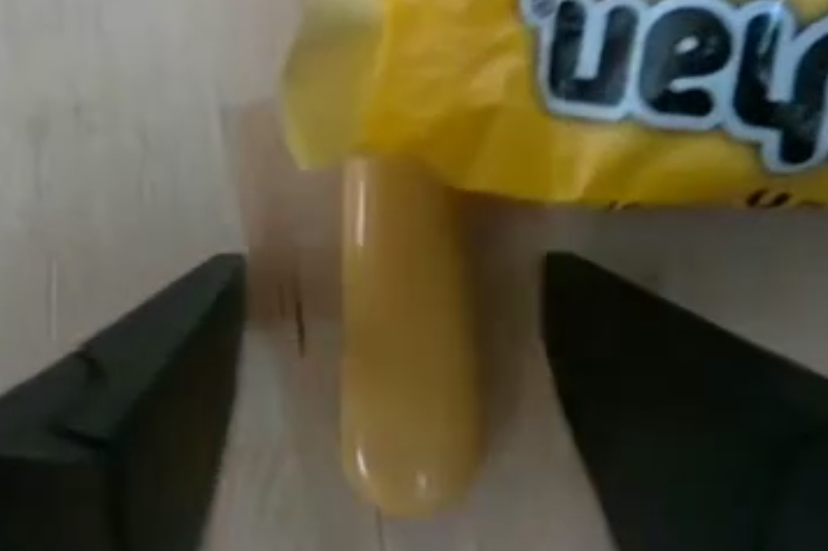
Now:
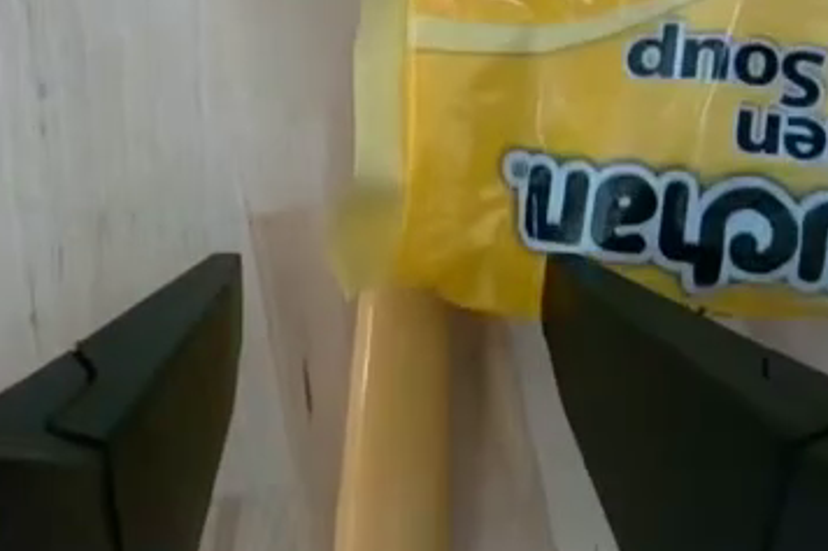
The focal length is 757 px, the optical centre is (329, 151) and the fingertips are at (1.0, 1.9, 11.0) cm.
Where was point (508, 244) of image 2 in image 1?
[523, 103]
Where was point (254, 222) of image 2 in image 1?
[227, 114]
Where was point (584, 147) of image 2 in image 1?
out of view
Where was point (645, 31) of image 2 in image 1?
out of view
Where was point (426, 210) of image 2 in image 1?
[411, 52]
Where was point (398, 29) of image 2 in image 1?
out of view
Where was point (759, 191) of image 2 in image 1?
out of view
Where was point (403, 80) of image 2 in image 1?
out of view
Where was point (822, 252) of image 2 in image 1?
out of view
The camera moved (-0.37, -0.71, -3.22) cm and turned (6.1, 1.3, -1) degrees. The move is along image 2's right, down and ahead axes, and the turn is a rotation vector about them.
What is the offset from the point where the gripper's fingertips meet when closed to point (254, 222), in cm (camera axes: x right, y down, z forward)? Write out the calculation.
Same point in image 1: (227, 114)
Lens distortion: small
Without the rotation = (227, 114) rotated by (-6.1, -1.3, 1) degrees = (209, 193)
Disparity in x = 209 - 254 = -45 px
Pixels from centre = 209 - 329 = -120 px
Depth = (focal length · move right - pixels from centre · move ahead) / disparity = (757 · (-0.37) - (-120) · (-3.22)) / (-45) = (-280.09 - 386.4) / (-45) = -666.49 / (-45) = 14.8 cm
Right of the camera = (x - centre x) · depth / focal length = (254 - 329) · 14.8 / 757 = -1.5 cm
Down from the camera = (y - centre y) · depth / focal length = (222 - 151) · 14.8 / 757 = 1.4 cm
Offset = (right, down, depth) - fingertips = (-1.5, 1.4, 14.8) - (1.0, 1.9, 11.0) = (-2.5, -0.5, 3.8) cm
Would the fingertips close on that exact spot? no
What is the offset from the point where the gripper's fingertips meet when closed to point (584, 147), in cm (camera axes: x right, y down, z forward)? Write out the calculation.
Same point in image 1: out of view, so can't triangulate
Estimated depth ≈ 11.1 cm
Right of the camera = (x - centre x) · depth / focal length = (584 - 329) · 11.1 / 757 = 3.7 cm
Down from the camera = (y - centre y) · depth / focal length = (147 - 151) · 11.1 / 757 = -0.1 cm
Offset = (right, down, depth) - fingertips = (3.7, -0.1, 11.1) - (1.0, 1.9, 11.0) = (2.7, -2.0, 0.1) cm
Would the fingertips close on that exact spot? maybe
